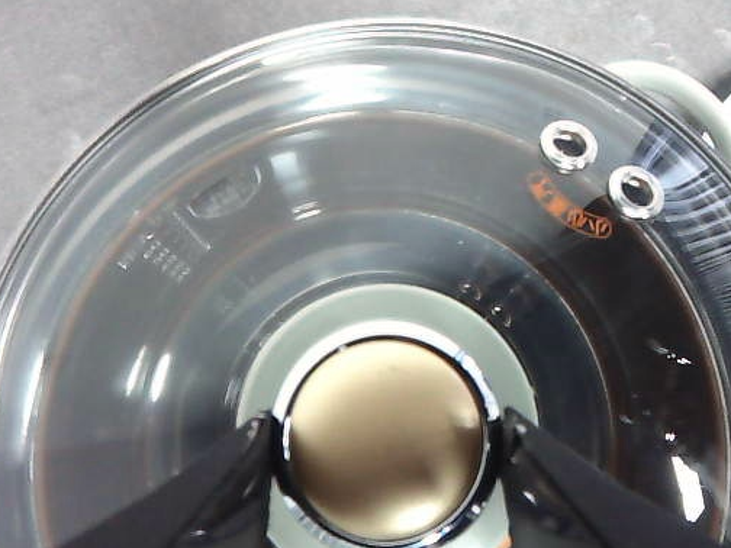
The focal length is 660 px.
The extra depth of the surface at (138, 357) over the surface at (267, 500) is 2.7 inches.
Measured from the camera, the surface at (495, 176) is 7.3 inches away.
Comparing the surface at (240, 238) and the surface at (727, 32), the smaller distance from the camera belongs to the surface at (240, 238).
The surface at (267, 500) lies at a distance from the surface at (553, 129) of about 4.9 inches.
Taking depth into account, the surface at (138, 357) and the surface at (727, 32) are 13.7 inches apart.
